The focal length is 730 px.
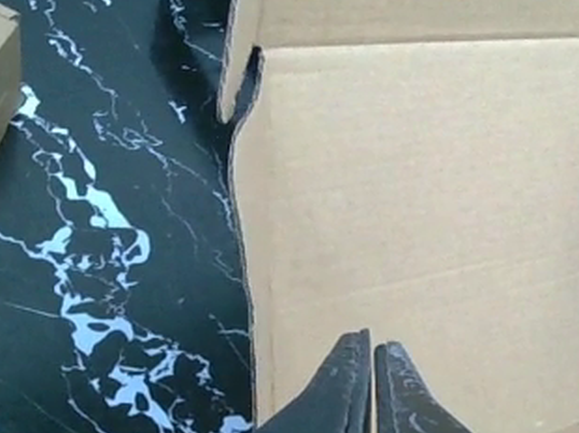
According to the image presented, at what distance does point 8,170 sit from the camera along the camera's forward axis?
0.393m

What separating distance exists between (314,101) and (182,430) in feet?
0.639

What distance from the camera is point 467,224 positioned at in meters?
0.259

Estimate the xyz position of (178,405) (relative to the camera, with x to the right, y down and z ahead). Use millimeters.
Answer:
(-53, 91, 353)

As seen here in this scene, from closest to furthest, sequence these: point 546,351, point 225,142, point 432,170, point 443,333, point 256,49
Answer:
point 256,49
point 432,170
point 443,333
point 546,351
point 225,142

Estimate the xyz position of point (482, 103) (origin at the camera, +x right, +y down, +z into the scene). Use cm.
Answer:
(6.6, -3.9, 24.6)

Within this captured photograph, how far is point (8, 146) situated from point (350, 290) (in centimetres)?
23.6

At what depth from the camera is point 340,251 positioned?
9.36 inches

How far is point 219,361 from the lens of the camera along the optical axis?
37.2 cm

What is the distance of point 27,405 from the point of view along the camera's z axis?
1.094 ft

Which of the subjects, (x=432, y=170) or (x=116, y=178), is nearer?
(x=432, y=170)

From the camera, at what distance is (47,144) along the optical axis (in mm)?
409

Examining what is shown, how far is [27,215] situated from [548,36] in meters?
0.265

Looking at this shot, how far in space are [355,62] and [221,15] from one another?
30.2 cm

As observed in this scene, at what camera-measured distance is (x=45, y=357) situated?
1.141ft

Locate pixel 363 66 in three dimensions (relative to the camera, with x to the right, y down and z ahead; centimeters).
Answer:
(2.3, -4.6, 22.4)

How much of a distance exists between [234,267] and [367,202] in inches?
7.02

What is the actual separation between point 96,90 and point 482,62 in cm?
26.3

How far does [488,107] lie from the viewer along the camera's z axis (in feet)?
0.814

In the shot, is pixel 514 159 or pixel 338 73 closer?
pixel 338 73

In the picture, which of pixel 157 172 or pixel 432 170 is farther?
pixel 157 172

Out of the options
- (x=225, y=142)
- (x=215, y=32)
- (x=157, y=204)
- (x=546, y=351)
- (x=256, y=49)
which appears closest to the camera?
(x=256, y=49)

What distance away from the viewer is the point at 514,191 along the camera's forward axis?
0.871 ft
